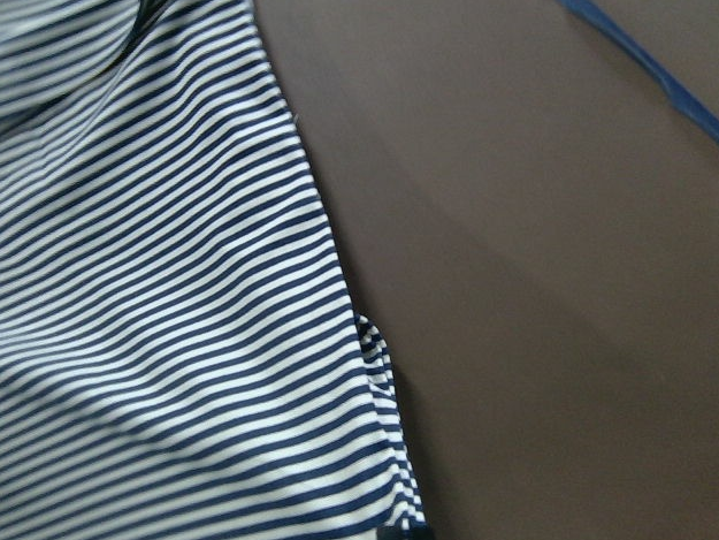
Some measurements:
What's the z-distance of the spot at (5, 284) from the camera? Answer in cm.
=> ~26.4 cm
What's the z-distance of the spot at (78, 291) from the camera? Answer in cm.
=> ~26.3 cm
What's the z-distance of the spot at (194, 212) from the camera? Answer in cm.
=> ~25.3 cm
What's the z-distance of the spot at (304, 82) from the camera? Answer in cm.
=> ~24.9 cm
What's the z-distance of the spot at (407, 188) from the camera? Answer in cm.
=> ~24.2 cm
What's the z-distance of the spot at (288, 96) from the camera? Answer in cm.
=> ~25.0 cm
